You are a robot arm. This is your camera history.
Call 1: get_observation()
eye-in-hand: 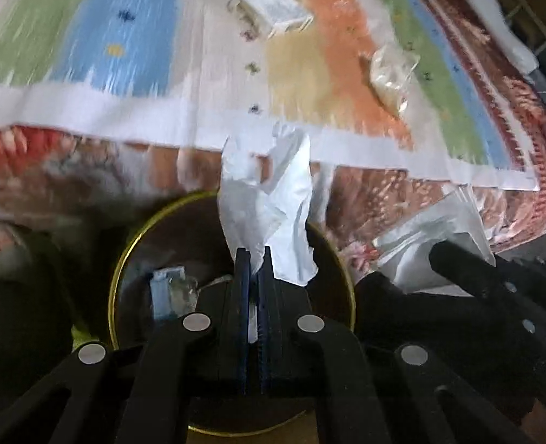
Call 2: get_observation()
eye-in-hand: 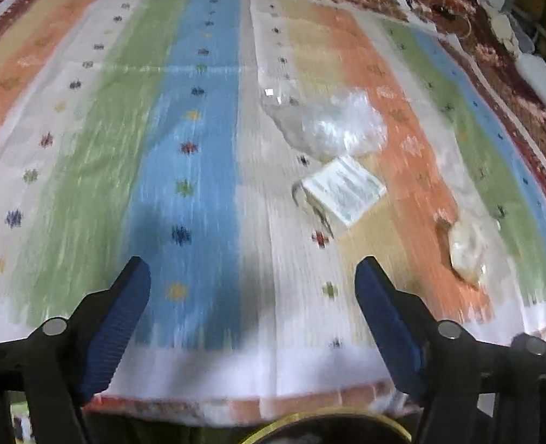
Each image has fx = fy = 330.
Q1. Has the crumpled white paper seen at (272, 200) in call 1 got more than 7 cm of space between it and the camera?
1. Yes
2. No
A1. 1

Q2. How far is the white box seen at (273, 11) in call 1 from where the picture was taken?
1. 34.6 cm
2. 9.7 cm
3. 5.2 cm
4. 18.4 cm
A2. 1

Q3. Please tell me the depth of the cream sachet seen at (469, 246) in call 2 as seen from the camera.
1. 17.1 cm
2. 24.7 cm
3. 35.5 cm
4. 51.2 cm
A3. 3

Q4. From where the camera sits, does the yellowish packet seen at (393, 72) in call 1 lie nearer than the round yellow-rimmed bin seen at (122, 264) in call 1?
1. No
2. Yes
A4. 1

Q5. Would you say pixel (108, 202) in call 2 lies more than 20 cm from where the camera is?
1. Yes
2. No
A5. 1

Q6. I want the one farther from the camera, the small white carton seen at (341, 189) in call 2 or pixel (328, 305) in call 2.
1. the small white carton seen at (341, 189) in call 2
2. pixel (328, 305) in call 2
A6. 1

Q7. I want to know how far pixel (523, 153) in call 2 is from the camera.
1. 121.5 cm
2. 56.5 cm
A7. 2

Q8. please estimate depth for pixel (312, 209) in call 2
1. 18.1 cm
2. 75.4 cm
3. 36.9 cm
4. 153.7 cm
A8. 3

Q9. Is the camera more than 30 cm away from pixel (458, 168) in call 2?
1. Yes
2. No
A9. 1

